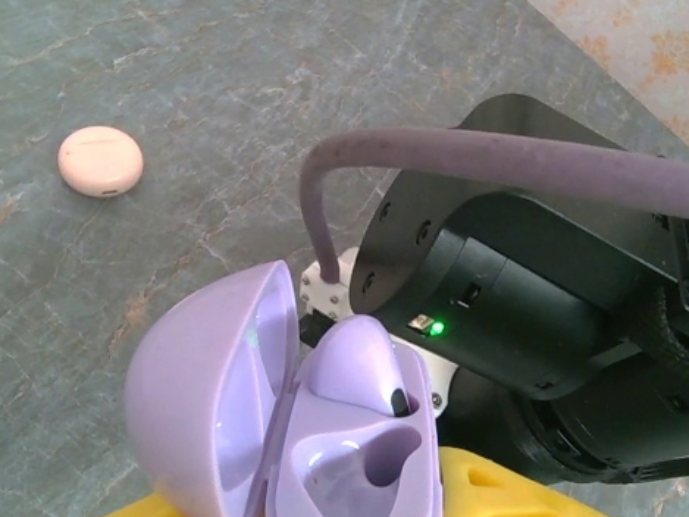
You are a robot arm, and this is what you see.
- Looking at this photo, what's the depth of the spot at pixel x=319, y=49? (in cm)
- ~51.0 centimeters.
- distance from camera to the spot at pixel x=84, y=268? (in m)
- ~0.336 meters.
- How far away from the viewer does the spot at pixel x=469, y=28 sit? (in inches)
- ~23.6 inches.
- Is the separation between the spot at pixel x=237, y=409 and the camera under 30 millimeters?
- Nope.
